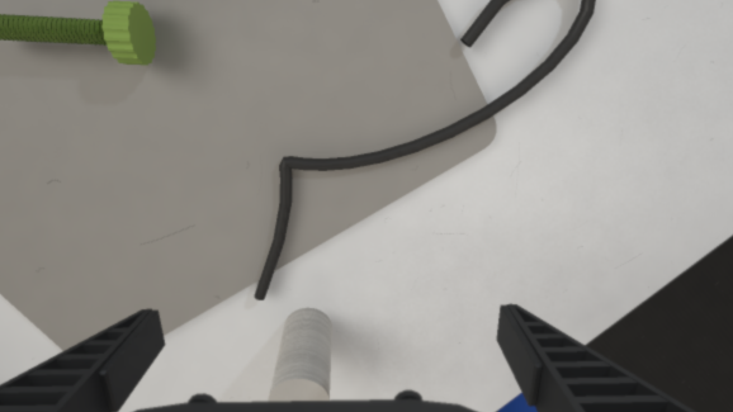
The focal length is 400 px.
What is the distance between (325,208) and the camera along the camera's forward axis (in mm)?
209

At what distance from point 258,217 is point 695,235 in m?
0.246

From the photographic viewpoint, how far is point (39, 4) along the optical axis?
17.0 cm

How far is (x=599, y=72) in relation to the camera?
0.643 feet

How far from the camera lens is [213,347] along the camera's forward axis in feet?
0.780

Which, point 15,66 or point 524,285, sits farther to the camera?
point 524,285

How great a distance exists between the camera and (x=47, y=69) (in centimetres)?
17.9

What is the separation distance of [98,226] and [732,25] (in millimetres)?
327

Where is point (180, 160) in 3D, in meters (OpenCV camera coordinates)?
(-0.090, -0.022, 0.196)

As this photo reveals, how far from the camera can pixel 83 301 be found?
0.719 ft

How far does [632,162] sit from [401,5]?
0.146 m

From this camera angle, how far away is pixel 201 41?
17.8cm

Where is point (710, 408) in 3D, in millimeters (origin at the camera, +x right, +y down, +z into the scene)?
(1366, 805, 1601)

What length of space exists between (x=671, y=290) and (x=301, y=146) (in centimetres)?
165.1

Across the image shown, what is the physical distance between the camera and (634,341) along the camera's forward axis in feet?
4.797
